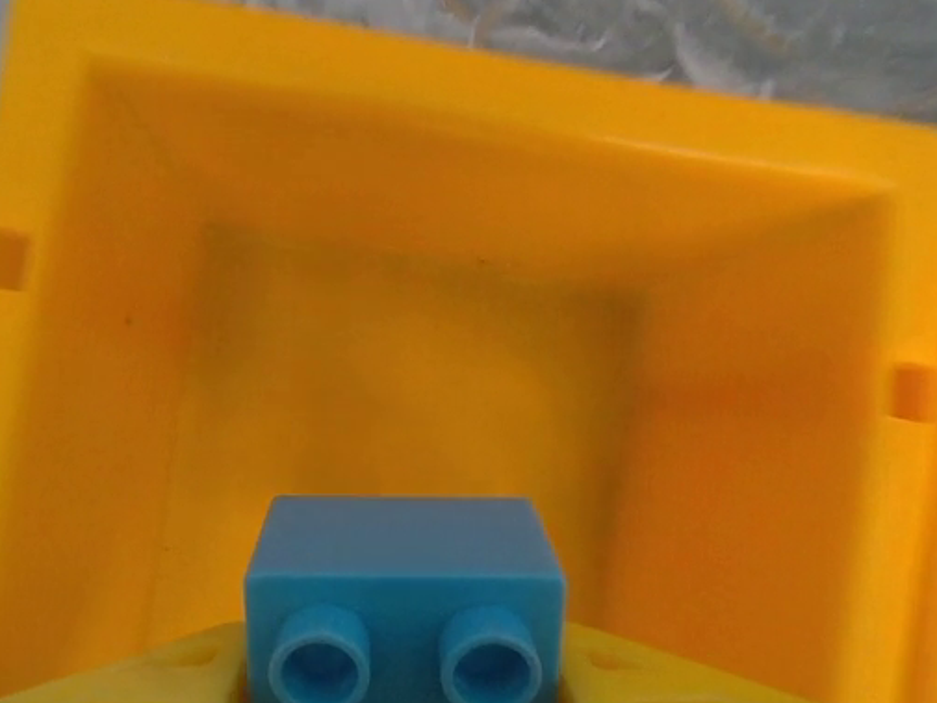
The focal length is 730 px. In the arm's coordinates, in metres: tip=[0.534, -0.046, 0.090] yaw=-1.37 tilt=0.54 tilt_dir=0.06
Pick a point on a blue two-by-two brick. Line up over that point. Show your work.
Blue two-by-two brick: at (405, 585)
Going straight down, the gripper lands at: (399, 664)
Gap right in the picture ≈ -0.001 m
Gap up in the picture ≈ 0.015 m
Picture right, in the arm's axes = (cos(yaw), sin(yaw)) = (cos(-1.37), sin(-1.37)) = (0.199, -0.980)
Picture up, in the arm's axes = (-sin(yaw), cos(yaw)) = (0.980, 0.199)
Move = gap right · picture right + gap up · picture up = -0.001 · (0.199, -0.980) + 0.015 · (0.980, 0.199) = (0.015, 0.004) m
Target = tip + move = (0.534, -0.046) + (0.015, 0.004) = (0.549, -0.042) m
Length of the move = √(0.015² + 0.004²) = 0.016 m
Lined up to begin with (within 0.02 m)? 0.016 < 0.02, so yes
